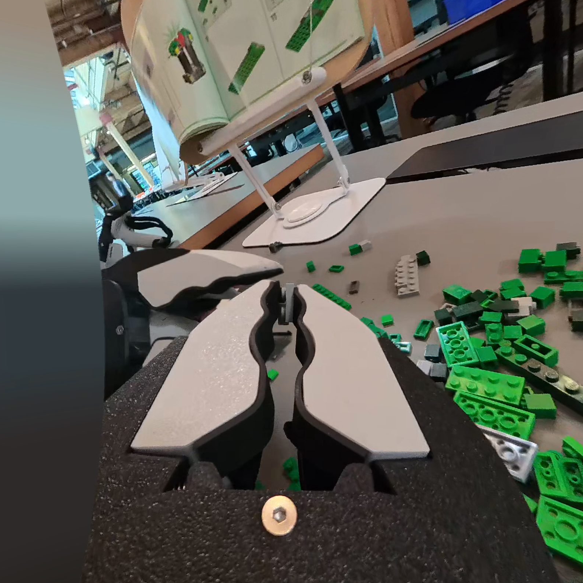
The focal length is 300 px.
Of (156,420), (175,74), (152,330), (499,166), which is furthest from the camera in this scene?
(175,74)

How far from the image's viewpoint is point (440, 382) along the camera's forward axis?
0.527ft

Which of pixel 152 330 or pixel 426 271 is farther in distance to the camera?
pixel 426 271

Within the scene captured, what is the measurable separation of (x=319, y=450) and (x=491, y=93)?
8.201 feet

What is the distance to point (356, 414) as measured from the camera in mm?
69

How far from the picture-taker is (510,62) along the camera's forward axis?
138.6cm

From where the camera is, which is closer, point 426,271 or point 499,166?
point 426,271

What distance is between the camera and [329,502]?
0.049 m

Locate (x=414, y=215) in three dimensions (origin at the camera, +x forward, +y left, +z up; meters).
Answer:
(0.341, -0.136, 0.082)

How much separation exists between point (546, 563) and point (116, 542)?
0.068m

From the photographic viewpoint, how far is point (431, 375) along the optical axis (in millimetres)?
169

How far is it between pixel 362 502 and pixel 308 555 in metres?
0.012

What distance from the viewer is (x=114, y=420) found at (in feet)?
0.216

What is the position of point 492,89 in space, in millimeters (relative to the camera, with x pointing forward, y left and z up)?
(1748, -1104, 1098)

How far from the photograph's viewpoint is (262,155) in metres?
3.689

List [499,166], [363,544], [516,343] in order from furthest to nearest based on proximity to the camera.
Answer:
[499,166] → [516,343] → [363,544]

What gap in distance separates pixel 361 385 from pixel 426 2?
5.139m

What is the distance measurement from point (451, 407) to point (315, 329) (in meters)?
0.043

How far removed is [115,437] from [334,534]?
0.161ft

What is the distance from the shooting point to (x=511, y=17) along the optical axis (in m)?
1.324

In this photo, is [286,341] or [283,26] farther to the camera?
[283,26]

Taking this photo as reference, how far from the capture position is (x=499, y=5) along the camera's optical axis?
118.3 centimetres

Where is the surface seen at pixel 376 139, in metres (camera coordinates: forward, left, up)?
(2.265, -0.613, 1.088)
